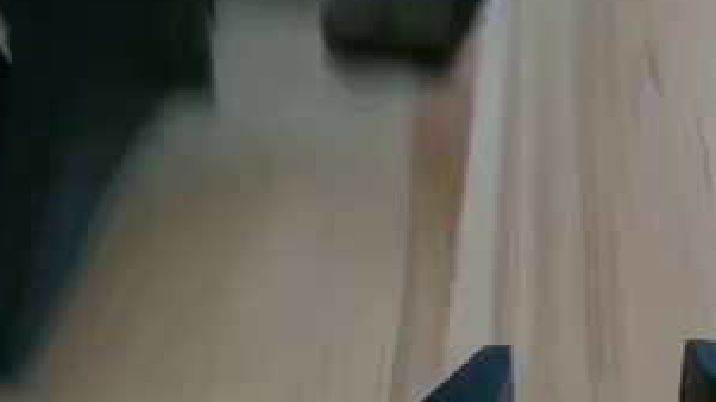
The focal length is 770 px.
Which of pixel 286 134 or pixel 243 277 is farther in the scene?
pixel 286 134

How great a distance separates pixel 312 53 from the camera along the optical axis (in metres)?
0.221

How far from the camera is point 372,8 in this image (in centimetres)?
17.1

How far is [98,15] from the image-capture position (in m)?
0.150

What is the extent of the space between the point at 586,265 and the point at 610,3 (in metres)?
0.102

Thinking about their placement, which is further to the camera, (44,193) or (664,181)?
(664,181)

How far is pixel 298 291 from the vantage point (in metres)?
0.173

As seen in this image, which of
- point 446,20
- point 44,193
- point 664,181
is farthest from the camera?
point 664,181

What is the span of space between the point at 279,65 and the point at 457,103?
0.160ft

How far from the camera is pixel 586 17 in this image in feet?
0.761

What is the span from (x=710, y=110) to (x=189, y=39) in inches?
5.45

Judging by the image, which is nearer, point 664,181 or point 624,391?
point 624,391

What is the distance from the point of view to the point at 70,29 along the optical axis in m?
0.150

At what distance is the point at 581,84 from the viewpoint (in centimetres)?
21.4

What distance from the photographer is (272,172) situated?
195mm

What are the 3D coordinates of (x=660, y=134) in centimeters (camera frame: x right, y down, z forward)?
(8.3, -1.9, 20.2)

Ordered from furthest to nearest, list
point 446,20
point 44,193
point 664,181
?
point 664,181 > point 446,20 > point 44,193

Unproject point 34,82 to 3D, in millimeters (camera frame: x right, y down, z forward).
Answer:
(-55, -20, 150)

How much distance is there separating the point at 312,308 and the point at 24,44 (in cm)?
7.2

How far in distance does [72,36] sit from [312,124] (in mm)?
67

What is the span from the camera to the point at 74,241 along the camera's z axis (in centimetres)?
15.9

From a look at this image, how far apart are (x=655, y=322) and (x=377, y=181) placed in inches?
2.94

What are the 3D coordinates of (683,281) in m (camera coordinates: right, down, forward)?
(0.077, 0.019, 0.172)
